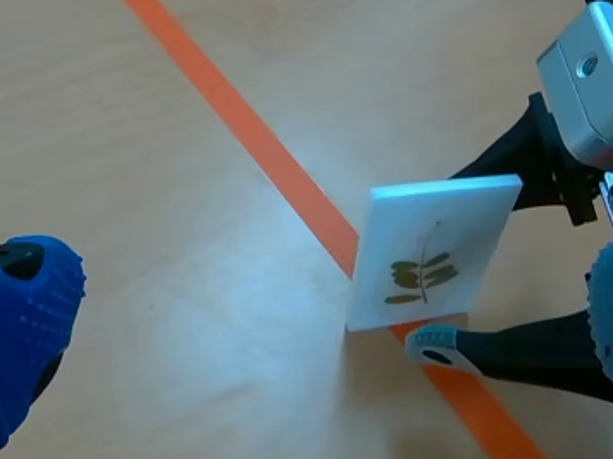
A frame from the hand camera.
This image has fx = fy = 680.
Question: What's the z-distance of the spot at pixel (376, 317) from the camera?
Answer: 11.8 in

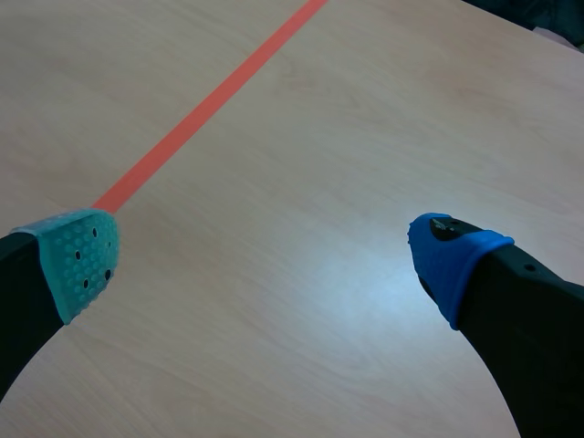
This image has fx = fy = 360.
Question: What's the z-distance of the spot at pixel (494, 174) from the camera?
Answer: 14.7 in

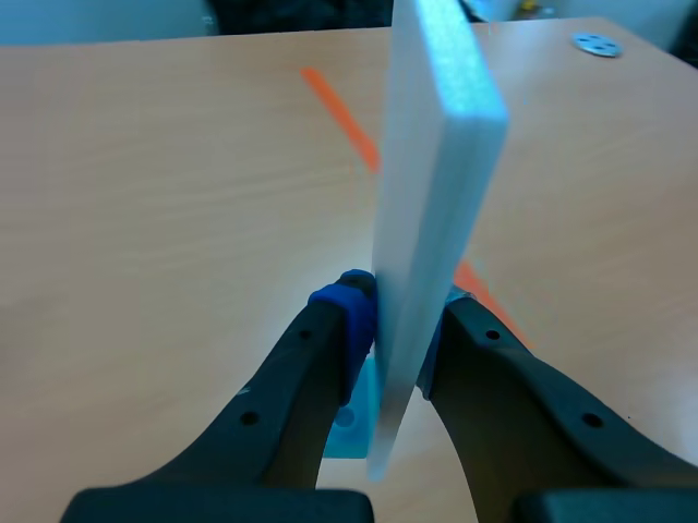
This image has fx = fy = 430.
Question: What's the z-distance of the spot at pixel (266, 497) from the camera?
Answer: 1.8 in

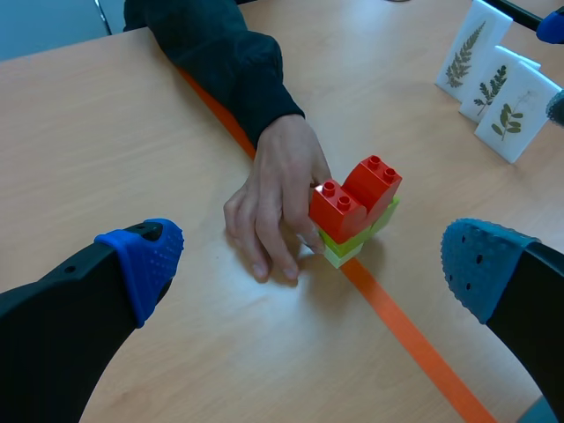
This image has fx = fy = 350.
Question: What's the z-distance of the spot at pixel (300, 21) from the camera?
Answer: 21.3 in

